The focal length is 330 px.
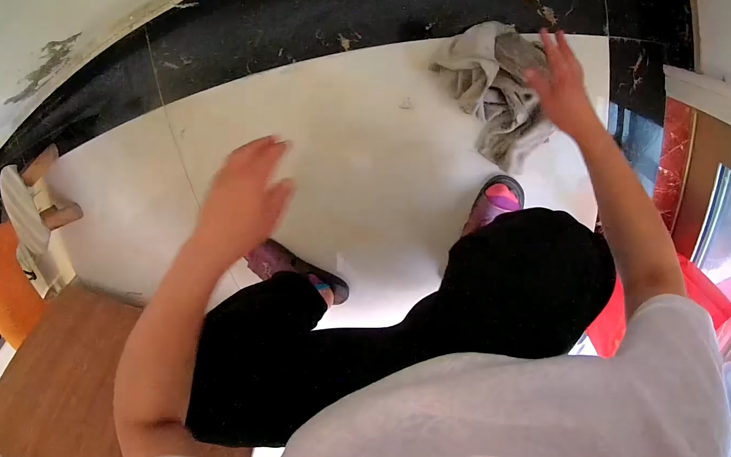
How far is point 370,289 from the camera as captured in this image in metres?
0.692

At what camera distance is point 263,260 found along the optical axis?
2.088 ft

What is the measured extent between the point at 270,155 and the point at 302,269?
362mm

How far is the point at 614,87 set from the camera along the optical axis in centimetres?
41.1

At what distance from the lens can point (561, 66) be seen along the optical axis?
0.328 m

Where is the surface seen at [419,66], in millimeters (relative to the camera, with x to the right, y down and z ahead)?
(78, -241, 449)

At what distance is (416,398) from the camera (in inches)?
9.24

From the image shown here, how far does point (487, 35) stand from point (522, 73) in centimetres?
7.3

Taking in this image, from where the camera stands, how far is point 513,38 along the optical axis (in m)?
0.396

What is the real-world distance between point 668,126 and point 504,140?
382 mm

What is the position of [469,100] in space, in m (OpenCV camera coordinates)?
(0.146, -0.180, 0.426)

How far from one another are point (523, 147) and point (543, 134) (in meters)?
0.040

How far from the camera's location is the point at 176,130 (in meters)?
0.552

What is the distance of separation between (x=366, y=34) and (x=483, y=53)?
178 millimetres

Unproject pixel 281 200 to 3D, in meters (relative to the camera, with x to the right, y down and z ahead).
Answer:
(-0.083, -0.026, 0.317)

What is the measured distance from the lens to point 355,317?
618 mm

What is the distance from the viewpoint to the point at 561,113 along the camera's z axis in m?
0.337
